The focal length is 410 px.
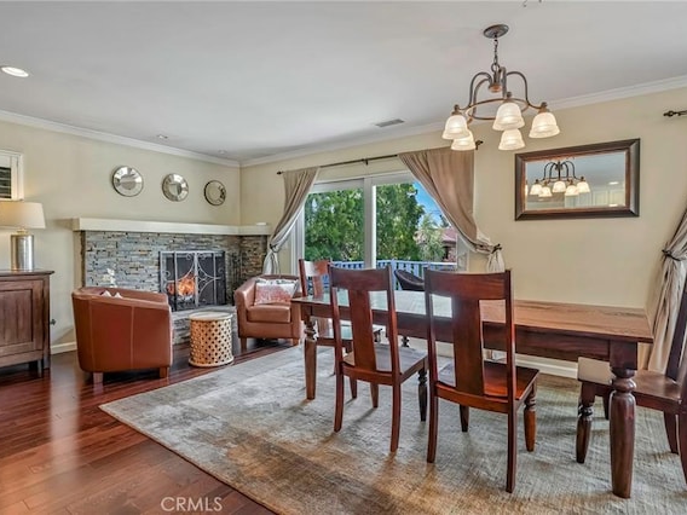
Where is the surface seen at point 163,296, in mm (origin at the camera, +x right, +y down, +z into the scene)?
(-1839, 402, 4108)

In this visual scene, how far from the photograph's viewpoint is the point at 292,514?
1731 mm

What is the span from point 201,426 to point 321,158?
3688mm

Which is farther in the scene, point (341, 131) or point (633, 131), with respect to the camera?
point (341, 131)

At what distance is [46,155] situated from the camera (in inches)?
165

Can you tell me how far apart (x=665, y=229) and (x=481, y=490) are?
2.67 m

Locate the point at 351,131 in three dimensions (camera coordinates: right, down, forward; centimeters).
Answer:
(8, -142, 457)

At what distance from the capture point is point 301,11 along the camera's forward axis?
221 centimetres

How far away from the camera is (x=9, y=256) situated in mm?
3939

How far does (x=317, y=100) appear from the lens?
3.60 m

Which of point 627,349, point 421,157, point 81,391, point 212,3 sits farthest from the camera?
point 421,157

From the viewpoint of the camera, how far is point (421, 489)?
192 cm

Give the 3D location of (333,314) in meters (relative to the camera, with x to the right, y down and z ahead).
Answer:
(-0.06, 0.35, 2.46)

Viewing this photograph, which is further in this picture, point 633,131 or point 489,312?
point 633,131

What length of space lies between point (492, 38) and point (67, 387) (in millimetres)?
4028

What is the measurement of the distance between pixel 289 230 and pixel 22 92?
3.15 metres

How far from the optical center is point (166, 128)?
441 centimetres

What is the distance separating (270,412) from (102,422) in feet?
3.51

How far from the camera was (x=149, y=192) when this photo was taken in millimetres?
5124

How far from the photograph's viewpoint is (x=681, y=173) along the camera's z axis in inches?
126

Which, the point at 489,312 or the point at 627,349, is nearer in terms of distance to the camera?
the point at 627,349

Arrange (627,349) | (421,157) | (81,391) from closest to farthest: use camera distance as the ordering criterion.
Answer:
(627,349), (81,391), (421,157)

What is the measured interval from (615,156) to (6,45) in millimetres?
4547
